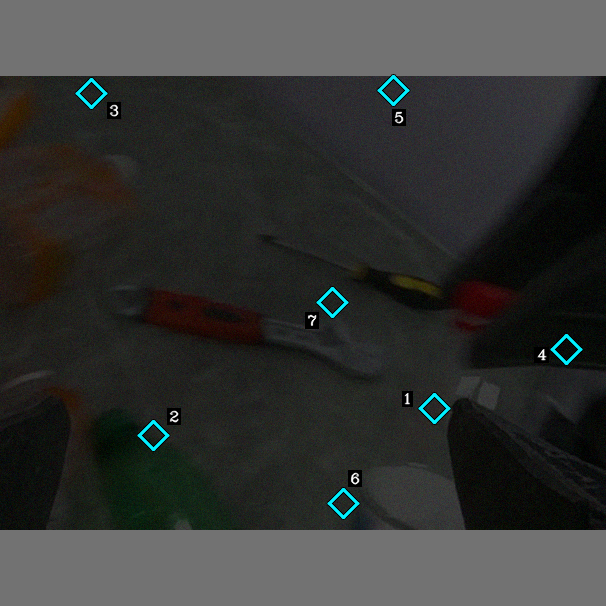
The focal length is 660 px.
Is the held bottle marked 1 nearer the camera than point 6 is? Nope
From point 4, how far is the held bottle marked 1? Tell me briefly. Roughly 36.3 cm in a straight line.
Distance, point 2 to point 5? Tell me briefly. roughly 52.7 cm
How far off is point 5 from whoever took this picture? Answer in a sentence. The depth is 80.2 cm.
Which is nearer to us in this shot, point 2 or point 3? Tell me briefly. Point 2, by the look of it.
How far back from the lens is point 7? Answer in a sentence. Its depth is about 64.7 cm.
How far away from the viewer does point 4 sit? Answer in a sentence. It's about 25.8 cm away.
